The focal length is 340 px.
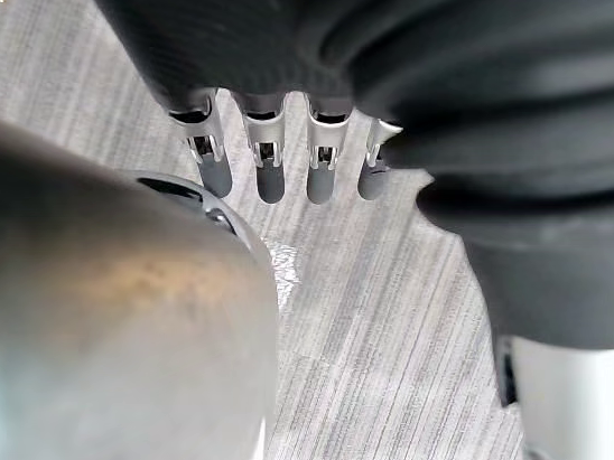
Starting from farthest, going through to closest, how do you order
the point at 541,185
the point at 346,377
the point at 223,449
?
the point at 346,377, the point at 223,449, the point at 541,185

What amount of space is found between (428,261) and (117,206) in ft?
1.936

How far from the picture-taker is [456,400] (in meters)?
0.611

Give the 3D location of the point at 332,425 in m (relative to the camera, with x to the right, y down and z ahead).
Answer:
(0.045, 0.353, 0.579)

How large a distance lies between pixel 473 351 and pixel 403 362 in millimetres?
135

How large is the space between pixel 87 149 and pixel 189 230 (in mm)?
556

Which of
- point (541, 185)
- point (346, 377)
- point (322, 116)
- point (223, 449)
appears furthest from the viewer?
point (346, 377)

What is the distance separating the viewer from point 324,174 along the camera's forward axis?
0.169 meters

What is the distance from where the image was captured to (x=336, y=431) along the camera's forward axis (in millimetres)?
581

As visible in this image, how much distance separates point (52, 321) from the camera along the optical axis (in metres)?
0.059

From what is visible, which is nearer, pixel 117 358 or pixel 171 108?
pixel 117 358

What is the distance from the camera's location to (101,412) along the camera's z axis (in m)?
0.062

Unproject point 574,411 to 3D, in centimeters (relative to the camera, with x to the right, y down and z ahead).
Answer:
(6.3, 4.3, 7.7)

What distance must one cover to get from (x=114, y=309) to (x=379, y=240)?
55.6 cm

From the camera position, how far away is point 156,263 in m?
0.086

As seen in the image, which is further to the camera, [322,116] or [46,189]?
[322,116]

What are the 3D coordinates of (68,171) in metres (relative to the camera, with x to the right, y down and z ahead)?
(-0.060, -0.014, 0.084)

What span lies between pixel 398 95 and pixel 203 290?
0.074m

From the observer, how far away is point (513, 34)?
51 millimetres

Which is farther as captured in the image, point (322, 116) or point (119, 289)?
point (322, 116)

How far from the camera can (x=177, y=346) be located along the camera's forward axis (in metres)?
0.085

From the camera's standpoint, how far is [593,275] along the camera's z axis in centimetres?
6.7
